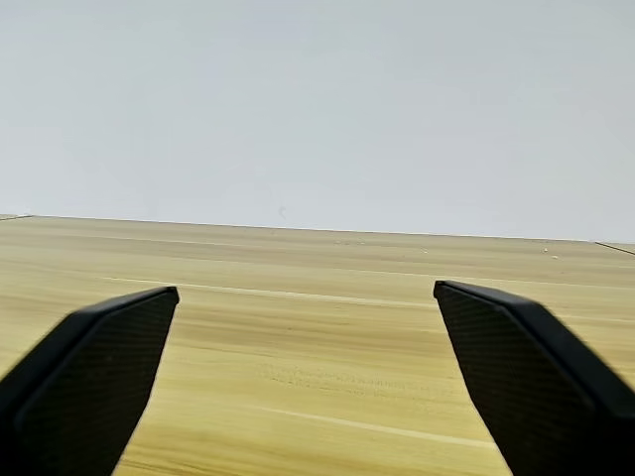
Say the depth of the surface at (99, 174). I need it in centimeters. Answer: 72.6 cm
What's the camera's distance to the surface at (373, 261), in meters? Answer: 0.486 m
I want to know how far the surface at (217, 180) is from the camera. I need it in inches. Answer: 26.9 in
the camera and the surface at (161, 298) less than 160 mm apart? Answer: yep
